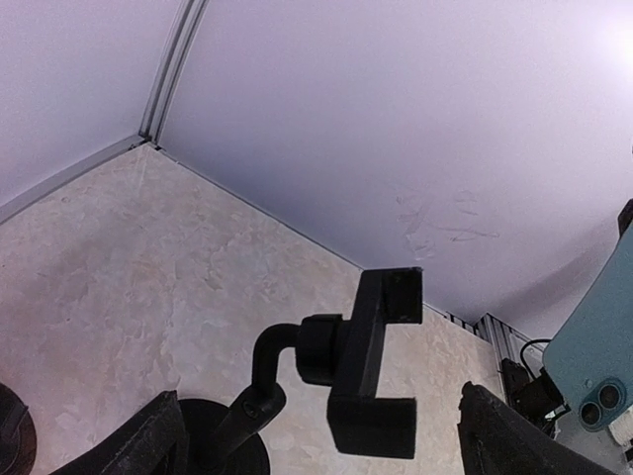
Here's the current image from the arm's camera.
Is point (153, 158) less than 80 centimeters out from the lens?
Answer: Yes.
Point (226, 33) vs point (44, 35): how much deeper into the scene is the first (cm)? A rough figure will do.
Answer: Roughly 24 centimeters.
What's farther from the viewpoint: point (34, 172) or point (393, 42)?
Answer: Point (393, 42).
Please verify whether the lens is less than 70 centimeters from point (196, 221).
Answer: Yes.
